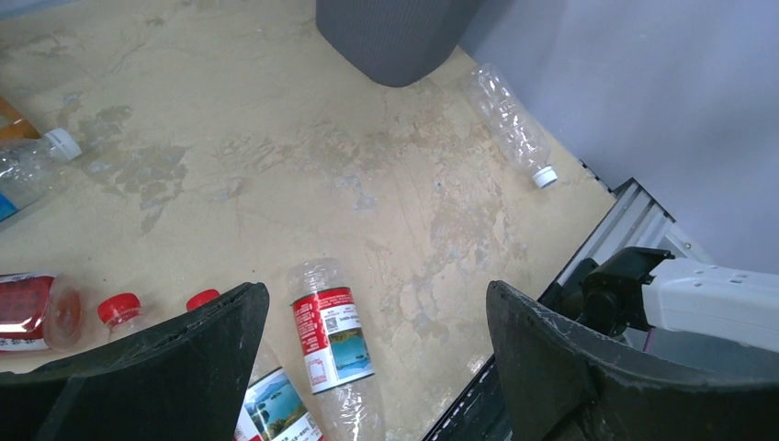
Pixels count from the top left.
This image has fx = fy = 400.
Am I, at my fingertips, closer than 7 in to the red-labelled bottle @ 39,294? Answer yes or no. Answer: no
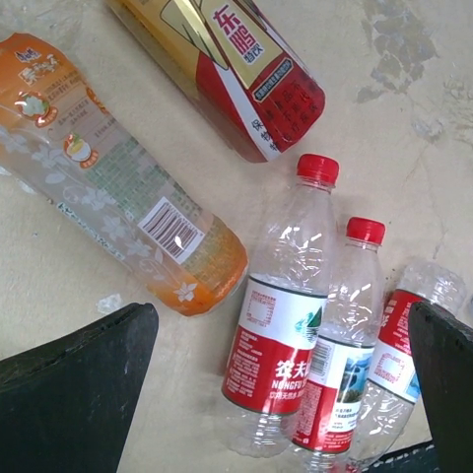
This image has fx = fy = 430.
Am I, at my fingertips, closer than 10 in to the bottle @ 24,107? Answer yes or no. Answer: yes
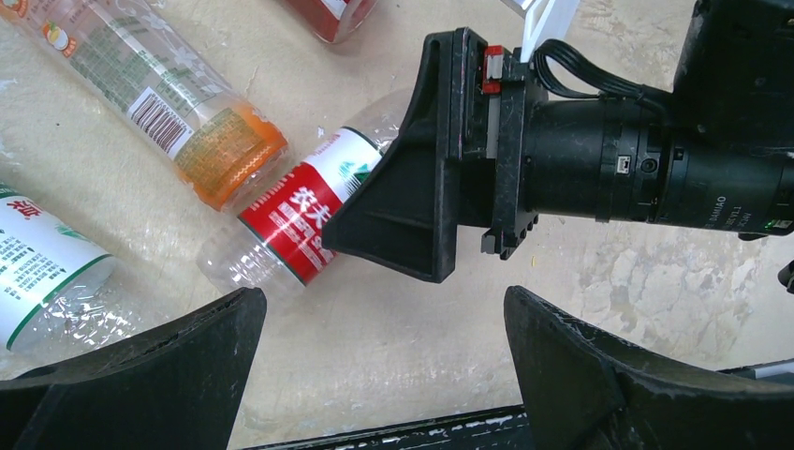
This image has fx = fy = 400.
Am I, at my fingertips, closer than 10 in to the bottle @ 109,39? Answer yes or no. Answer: yes
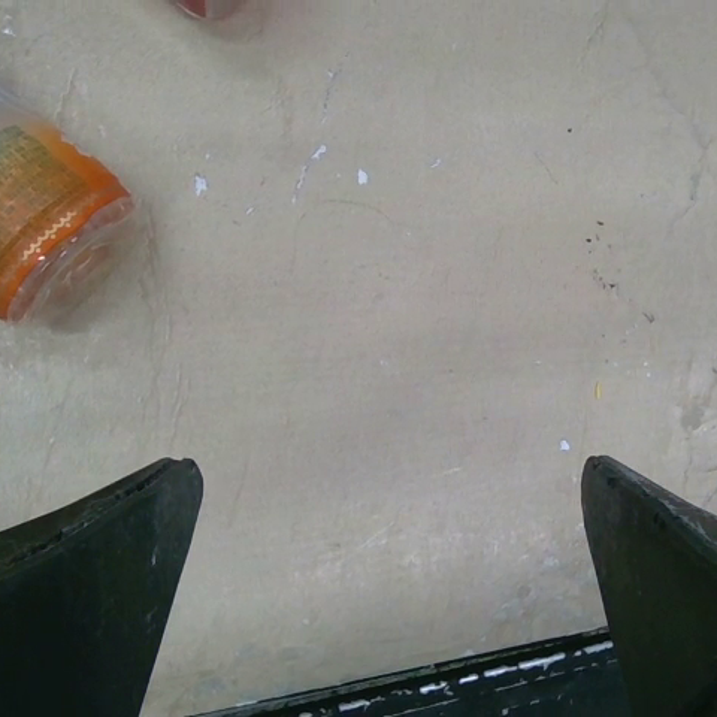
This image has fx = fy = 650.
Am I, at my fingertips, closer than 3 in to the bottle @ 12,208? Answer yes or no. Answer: no
